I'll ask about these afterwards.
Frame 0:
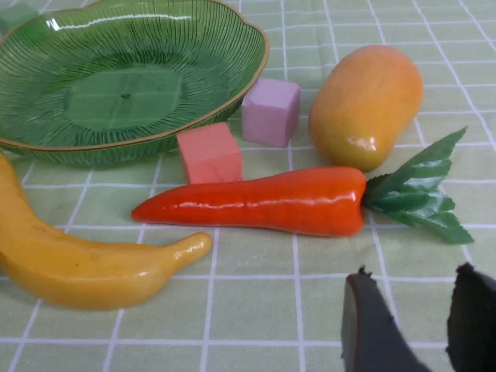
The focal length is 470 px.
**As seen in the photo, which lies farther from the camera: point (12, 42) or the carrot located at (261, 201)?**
point (12, 42)

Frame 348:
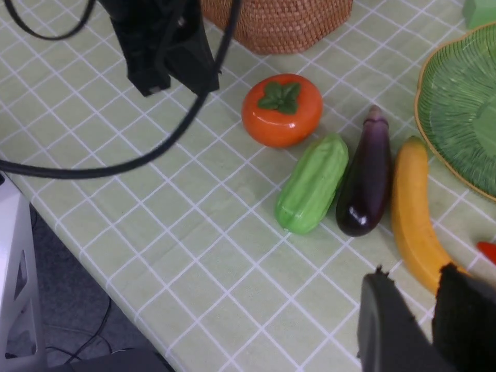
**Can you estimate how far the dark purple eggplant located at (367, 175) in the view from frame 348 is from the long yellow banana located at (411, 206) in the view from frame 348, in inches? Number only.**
2.0

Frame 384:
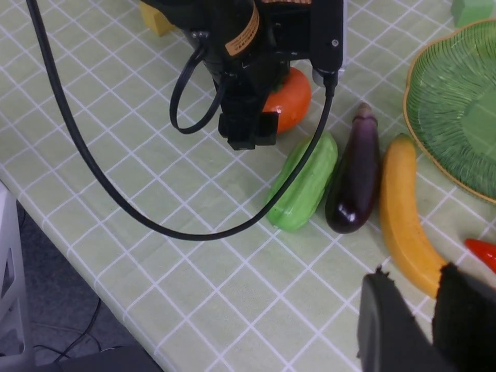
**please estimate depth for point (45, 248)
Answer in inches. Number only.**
52.2

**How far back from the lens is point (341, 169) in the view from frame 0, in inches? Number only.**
10.7

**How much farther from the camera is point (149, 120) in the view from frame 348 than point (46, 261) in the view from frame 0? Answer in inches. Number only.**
13.2

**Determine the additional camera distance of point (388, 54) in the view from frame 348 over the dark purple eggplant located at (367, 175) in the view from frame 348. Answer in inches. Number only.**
4.9

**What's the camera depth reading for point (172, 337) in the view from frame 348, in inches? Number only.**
17.3

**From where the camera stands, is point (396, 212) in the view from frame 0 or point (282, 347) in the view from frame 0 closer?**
point (282, 347) in the view from frame 0

